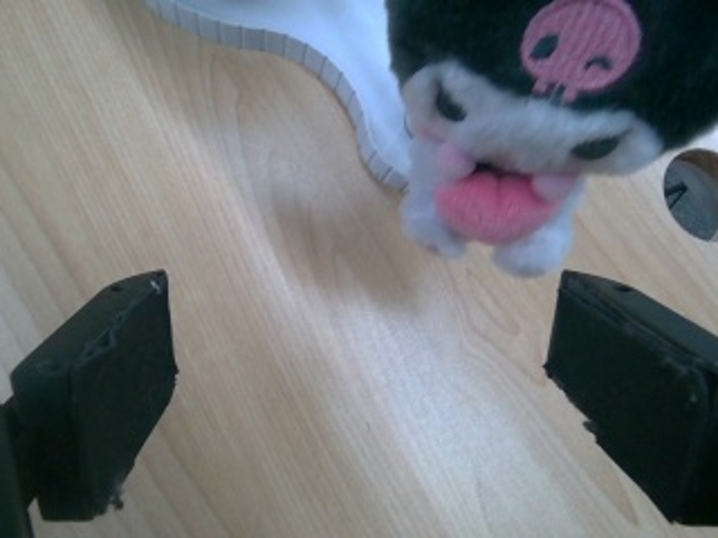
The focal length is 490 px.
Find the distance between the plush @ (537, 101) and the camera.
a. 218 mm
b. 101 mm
b.
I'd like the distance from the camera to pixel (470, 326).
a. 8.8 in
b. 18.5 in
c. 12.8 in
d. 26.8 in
a.
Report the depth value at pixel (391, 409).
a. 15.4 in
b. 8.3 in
b.
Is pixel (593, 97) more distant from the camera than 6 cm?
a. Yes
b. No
a.
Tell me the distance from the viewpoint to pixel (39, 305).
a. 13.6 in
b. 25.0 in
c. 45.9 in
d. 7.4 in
d.
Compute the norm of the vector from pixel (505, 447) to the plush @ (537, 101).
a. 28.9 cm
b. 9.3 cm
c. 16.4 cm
c.
